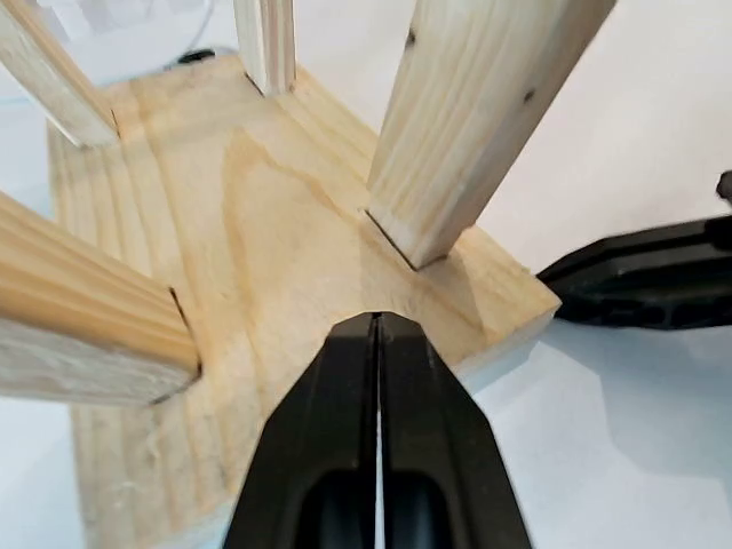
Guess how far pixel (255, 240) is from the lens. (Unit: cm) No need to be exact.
Roughly 13 cm
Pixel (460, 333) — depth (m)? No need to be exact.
Roughly 0.11 m
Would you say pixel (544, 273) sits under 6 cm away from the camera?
No
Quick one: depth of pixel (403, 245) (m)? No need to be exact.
Roughly 0.12 m
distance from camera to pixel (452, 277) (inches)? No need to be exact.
Roughly 5 in
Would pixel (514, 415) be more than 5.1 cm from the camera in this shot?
Yes
